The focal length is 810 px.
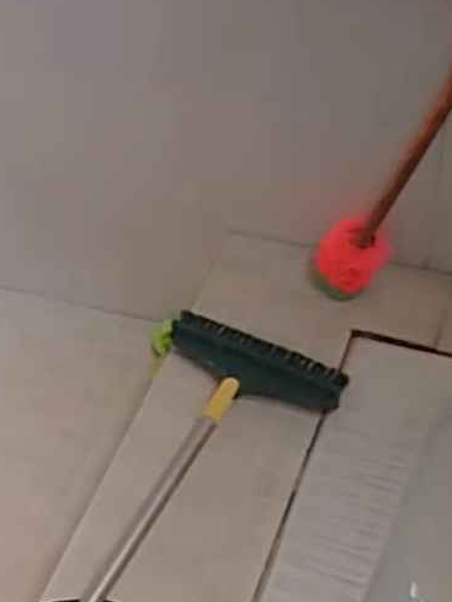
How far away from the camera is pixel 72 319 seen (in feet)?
4.449

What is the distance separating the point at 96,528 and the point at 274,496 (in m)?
0.190

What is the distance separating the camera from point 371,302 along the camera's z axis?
102.0 centimetres

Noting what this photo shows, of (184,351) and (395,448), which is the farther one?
(184,351)

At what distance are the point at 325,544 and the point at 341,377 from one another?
19.0 cm

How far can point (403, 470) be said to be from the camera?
0.843 metres

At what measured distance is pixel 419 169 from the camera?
963 mm

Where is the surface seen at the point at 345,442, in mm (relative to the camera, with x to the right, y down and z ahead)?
(132, 157, 874)

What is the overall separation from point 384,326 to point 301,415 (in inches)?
6.98

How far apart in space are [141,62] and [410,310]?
504mm

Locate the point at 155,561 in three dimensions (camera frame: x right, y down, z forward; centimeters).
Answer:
(-7.0, 25.9, 77.4)

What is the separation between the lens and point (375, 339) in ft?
3.177

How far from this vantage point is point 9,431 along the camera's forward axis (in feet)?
3.978

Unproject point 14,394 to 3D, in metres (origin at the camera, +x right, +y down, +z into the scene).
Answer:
(-0.329, 0.147, 1.251)

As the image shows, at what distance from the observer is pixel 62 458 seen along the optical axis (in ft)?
3.758

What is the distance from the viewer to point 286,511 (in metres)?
0.821

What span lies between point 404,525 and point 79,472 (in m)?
0.468

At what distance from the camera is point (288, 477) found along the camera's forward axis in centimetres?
84.6

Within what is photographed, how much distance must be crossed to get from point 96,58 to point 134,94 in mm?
75
